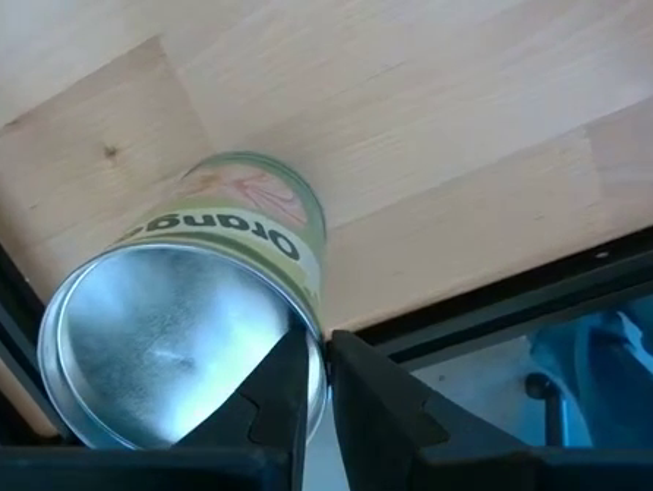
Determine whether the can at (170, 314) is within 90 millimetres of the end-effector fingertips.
yes
